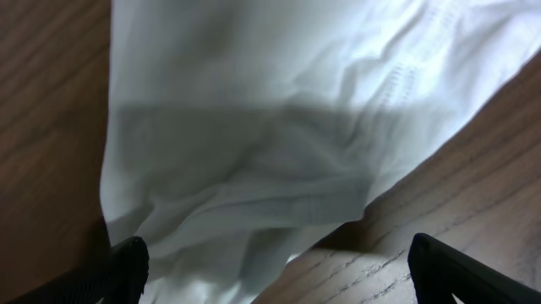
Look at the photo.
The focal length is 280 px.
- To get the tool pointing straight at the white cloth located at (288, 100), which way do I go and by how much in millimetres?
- 8 millimetres to the right, 36 millimetres up
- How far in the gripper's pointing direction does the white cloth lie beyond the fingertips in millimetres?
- 61 millimetres
